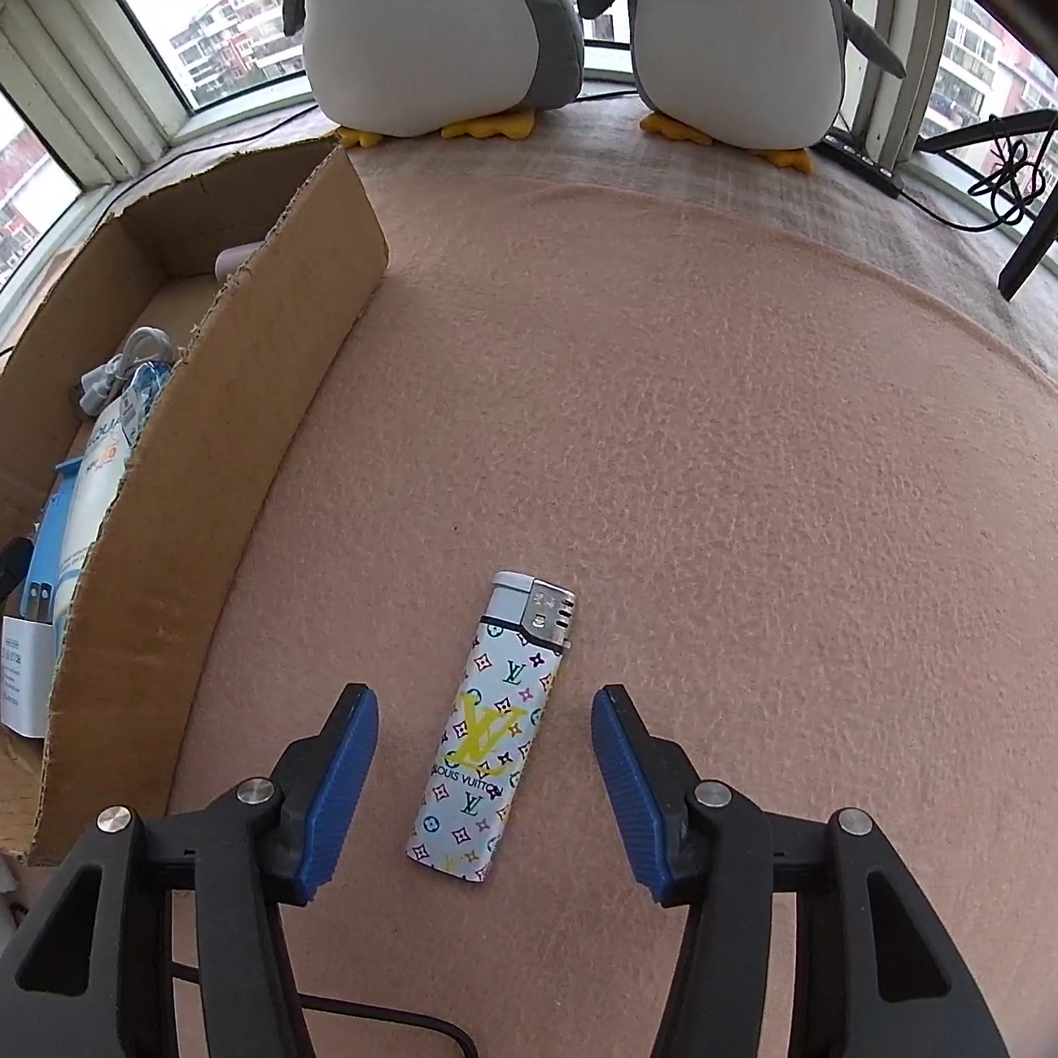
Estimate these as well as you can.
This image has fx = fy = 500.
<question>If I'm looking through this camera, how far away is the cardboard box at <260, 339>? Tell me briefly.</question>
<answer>The distance between the lens and the cardboard box at <260, 339> is 0.125 metres.</answer>
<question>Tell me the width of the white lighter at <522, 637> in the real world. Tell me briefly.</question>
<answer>The real-world width of the white lighter at <522, 637> is close to 0.022 metres.</answer>
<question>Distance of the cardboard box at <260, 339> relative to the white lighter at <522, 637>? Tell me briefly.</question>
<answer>The distance from the white lighter at <522, 637> to the cardboard box at <260, 339> is 0.112 metres.</answer>
